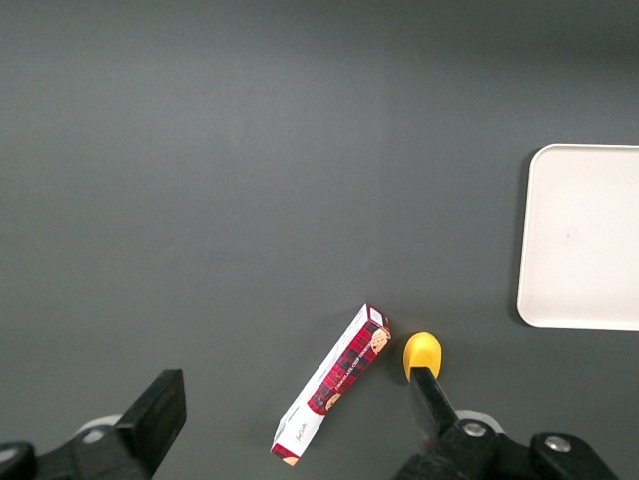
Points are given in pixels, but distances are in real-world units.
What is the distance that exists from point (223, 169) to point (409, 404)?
1.509 ft

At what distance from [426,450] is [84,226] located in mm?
622

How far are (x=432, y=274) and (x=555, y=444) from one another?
1.639 feet

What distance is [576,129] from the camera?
1.806 ft

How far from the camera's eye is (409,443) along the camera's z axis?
24.06 inches

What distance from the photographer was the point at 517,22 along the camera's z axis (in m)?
0.536

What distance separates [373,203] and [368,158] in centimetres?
6.6

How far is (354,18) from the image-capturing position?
1.779ft

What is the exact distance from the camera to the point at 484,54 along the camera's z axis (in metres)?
0.543

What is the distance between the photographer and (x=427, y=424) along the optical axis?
11.9cm

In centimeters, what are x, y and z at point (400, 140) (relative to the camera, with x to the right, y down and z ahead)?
(11.3, -15.1, 56.0)

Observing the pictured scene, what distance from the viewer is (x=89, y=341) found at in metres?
0.610

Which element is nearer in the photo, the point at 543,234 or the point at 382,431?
the point at 543,234

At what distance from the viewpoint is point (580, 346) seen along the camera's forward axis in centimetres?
58.6

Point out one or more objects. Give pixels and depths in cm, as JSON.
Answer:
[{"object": "box", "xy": [335, 384], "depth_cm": 50.7}, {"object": "tray", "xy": [585, 241], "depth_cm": 56.7}]

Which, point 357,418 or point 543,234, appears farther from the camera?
point 357,418

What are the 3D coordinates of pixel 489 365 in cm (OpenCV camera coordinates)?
(25.7, 18.5, 59.3)

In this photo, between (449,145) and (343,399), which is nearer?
(449,145)
